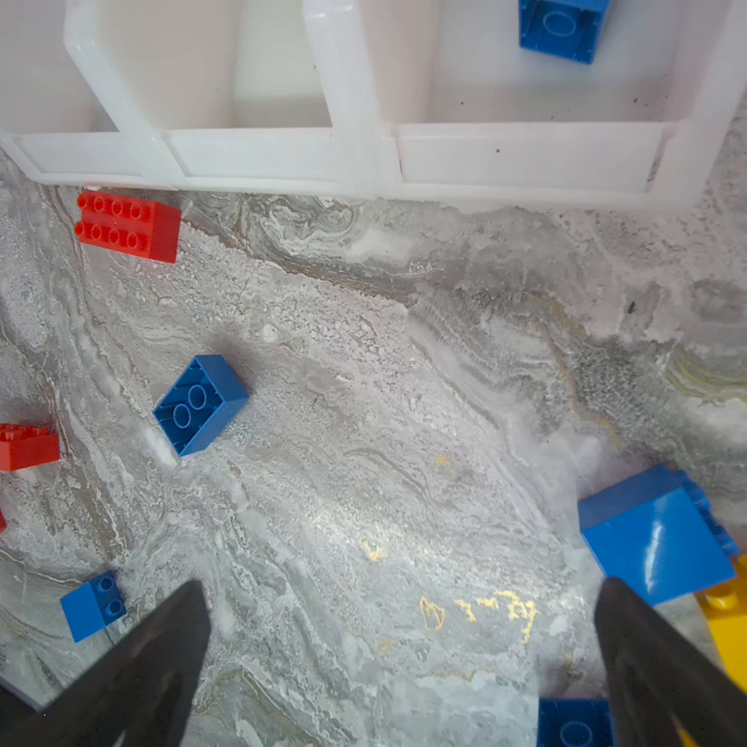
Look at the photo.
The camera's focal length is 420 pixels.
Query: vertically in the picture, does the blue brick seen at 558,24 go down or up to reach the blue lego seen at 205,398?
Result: down
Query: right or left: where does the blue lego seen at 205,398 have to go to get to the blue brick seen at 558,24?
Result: right
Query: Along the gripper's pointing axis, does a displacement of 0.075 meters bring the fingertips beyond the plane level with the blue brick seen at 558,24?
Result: no
